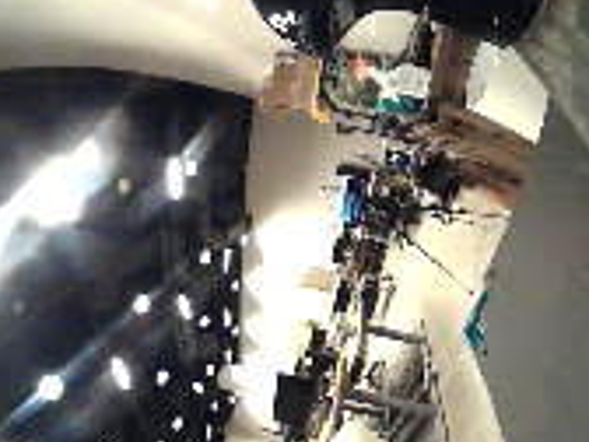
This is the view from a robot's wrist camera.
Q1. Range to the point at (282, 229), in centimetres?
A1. 572.0 centimetres

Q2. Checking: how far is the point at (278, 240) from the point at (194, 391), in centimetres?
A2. 390.5 centimetres

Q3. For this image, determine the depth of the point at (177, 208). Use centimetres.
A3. 416.3 centimetres

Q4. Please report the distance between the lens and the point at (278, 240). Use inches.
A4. 227.3 inches

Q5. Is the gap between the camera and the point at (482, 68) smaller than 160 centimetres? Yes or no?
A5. yes

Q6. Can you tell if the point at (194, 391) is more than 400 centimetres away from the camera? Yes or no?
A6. yes

